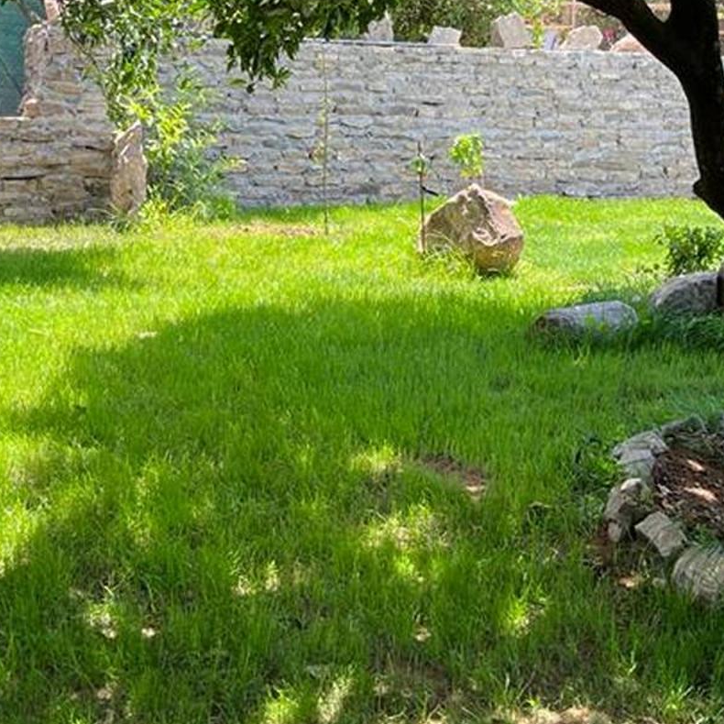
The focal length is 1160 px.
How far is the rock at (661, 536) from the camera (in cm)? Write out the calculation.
Edge pixels: (645, 516), (679, 554)
Actual size ≈ 13.5 cm
Apparent size = √((679 − 645)² + (554 − 516)²) = 51 px
Distance from the camera = focal length × actual size / apparent size = 1160 × 13.5 / 51 = 307.1 cm
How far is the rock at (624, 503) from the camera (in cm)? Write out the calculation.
Edge pixels: (627, 477), (626, 529)
Actual size ≈ 14.5 cm
Apparent size = √((627 − 626)² + (529 − 477)²) = 52 px
Distance from the camera = focal length × actual size / apparent size = 1160 × 14.5 / 52 = 323.5 cm
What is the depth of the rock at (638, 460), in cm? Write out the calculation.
Edge pixels: (611, 450), (666, 450)
Actual size ≈ 17.4 cm
Apparent size = 666 − 611 = 55 px
Distance from the camera = focal length × actual size / apparent size = 1160 × 17.4 / 55 = 367.0 cm
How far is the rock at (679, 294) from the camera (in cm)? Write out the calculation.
Edge pixels: (649, 297), (719, 293)
Actual size ≈ 34.5 cm
Apparent size = √((719 − 649)² + (297 − 293)²) = 70 px
Distance from the camera = focal length × actual size / apparent size = 1160 × 34.5 / 70 = 571.7 cm
